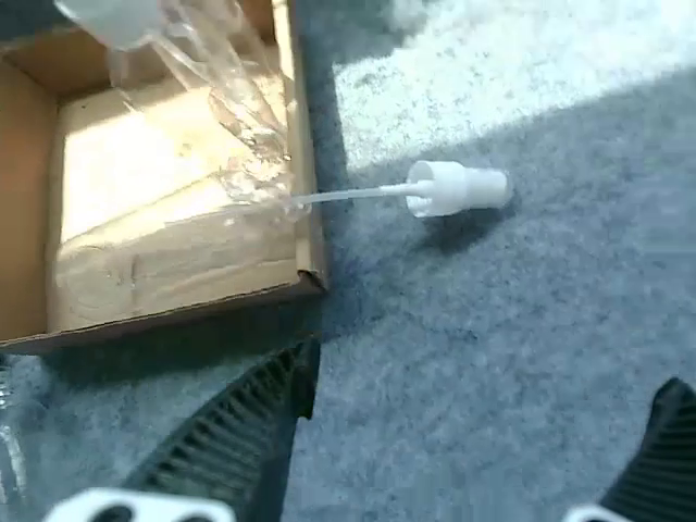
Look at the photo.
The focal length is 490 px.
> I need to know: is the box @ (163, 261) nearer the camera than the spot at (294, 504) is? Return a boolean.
False
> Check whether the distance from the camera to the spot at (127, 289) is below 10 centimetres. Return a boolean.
False
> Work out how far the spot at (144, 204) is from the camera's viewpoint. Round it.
Approx. 25 centimetres
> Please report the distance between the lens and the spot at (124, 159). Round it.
Approx. 26 centimetres
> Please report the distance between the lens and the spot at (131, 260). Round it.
Approx. 24 centimetres
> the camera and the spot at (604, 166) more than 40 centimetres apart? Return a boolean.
False
